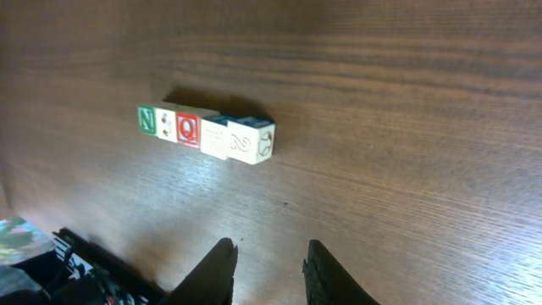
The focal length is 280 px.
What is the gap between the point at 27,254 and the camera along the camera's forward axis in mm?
2079

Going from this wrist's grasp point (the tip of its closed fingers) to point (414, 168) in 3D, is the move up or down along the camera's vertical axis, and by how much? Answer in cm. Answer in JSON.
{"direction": "up", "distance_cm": 2.4}

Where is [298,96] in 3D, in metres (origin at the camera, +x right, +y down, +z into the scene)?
(0.024, -0.044, 0.220)

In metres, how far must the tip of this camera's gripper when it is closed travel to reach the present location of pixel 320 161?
0.138

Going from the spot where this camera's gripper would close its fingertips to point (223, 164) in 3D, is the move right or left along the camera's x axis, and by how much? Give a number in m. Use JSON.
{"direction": "left", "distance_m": 0.045}

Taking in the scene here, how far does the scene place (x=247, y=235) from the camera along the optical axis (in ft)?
0.945

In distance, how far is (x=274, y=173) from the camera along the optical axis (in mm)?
250

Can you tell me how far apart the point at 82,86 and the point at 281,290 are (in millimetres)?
388

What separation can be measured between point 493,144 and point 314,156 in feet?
0.377

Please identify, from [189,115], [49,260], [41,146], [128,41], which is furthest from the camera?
[49,260]

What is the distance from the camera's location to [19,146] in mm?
607

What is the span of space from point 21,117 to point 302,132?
0.628 m

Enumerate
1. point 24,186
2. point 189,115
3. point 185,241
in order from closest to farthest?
point 189,115
point 185,241
point 24,186

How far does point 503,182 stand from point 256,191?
186 mm

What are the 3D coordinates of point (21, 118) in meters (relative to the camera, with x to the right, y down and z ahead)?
(-0.505, -0.069, 0.556)

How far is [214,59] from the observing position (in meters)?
0.256

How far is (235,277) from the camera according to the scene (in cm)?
31.5

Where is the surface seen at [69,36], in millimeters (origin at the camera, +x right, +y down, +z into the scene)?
(-281, -163, 384)

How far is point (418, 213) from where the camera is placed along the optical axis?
0.192 meters

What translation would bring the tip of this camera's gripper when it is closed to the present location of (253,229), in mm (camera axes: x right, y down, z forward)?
(-15, 44, 187)

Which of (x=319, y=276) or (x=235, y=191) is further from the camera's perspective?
(x=235, y=191)

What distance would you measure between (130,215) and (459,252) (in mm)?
406

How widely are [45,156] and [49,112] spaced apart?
0.367 feet

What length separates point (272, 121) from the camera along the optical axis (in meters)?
0.238

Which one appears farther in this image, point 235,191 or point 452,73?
point 235,191

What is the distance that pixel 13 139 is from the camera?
617 millimetres
